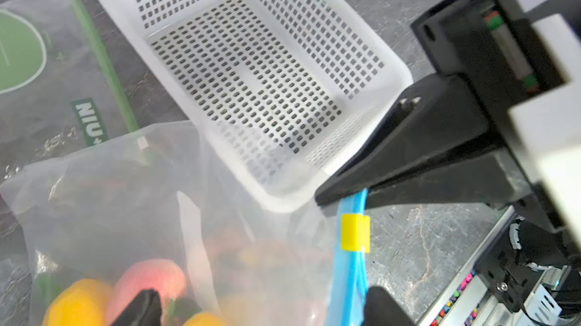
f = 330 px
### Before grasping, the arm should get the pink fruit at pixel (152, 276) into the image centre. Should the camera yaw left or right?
left

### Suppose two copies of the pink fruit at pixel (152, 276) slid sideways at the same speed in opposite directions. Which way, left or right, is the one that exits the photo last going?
right

